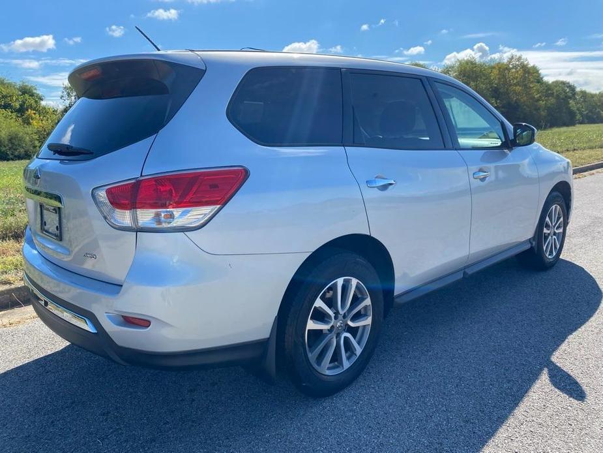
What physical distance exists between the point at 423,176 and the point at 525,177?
5.05 ft

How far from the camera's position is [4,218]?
6.26 m

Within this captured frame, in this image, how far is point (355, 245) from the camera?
9.15ft

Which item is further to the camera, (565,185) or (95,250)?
(565,185)

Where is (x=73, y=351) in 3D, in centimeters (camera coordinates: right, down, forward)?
(-158, 87, 335)

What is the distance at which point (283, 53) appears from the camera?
272cm

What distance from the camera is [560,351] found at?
10.6 ft

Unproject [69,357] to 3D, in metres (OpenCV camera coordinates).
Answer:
(-1.57, 0.89, 3.28)

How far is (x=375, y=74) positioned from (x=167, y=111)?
149 centimetres

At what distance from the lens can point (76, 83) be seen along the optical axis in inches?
109

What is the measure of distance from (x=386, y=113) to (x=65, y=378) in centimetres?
264

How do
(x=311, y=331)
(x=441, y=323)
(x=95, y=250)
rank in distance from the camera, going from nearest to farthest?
(x=95, y=250)
(x=311, y=331)
(x=441, y=323)

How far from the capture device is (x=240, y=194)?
2.16 meters

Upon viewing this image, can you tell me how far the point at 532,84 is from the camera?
69688 mm

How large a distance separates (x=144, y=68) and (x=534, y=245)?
12.5 feet

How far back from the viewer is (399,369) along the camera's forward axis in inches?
119

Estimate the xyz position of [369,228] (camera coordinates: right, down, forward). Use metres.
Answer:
(0.38, 0.01, 2.69)

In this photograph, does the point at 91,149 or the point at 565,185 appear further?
the point at 565,185

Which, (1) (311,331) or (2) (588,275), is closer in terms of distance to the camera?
(1) (311,331)

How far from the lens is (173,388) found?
9.52ft

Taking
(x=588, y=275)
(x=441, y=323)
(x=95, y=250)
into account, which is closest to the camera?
(x=95, y=250)

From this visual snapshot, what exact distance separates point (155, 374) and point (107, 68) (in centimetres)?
184

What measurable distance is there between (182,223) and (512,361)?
231cm
